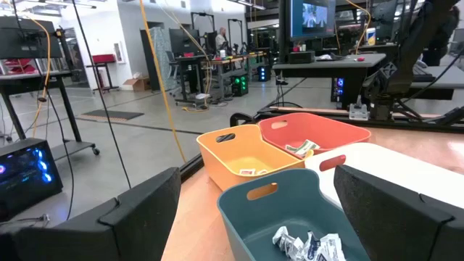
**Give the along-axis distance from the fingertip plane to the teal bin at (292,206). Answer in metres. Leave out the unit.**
0.186

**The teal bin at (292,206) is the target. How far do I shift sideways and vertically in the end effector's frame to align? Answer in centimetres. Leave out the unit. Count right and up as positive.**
(+7.4, -15.9)

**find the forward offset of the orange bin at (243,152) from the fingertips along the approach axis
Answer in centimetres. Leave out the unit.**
38.7

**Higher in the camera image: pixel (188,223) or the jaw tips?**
the jaw tips

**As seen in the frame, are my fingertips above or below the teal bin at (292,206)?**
above

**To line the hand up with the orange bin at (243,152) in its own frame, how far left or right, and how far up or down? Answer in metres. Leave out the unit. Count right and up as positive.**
(+0.011, -0.167)

